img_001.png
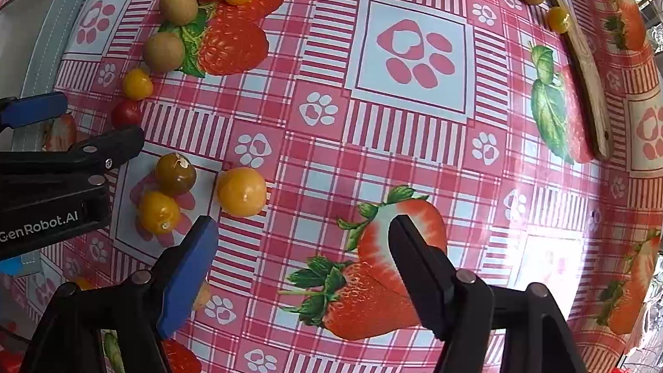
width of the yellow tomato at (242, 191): 1.0in.
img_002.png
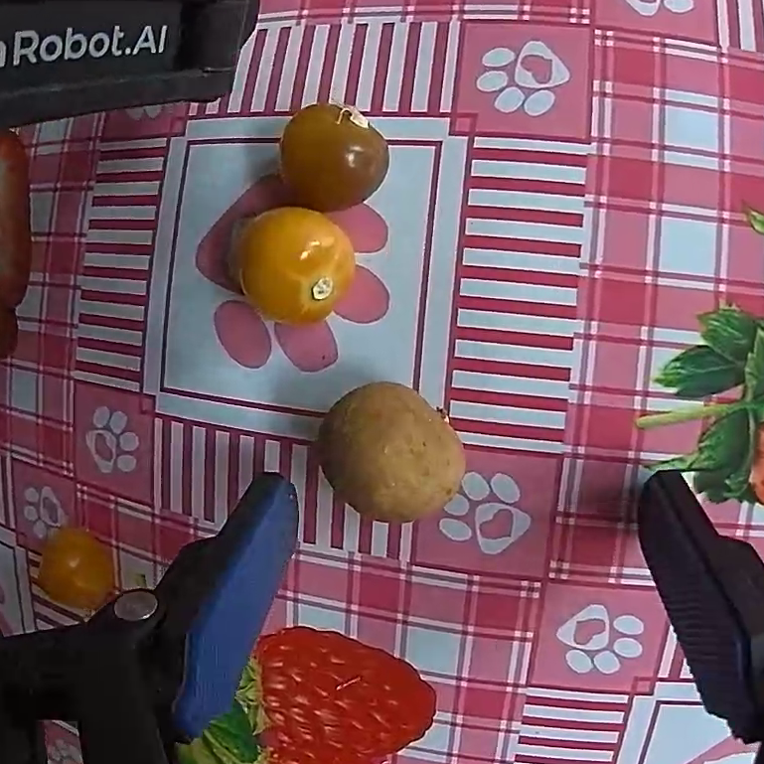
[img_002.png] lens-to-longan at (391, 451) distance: 4.2in.
